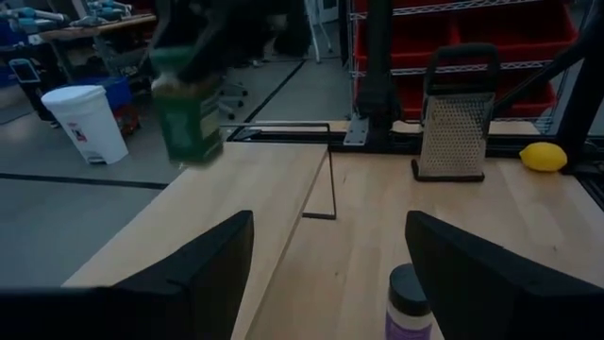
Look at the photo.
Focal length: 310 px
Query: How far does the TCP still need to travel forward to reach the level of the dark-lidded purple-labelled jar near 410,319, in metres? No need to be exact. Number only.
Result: 0.13
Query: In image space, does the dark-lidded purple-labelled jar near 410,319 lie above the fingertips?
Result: no
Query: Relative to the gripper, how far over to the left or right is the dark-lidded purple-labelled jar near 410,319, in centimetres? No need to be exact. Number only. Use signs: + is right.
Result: +9
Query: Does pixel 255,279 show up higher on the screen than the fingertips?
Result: no
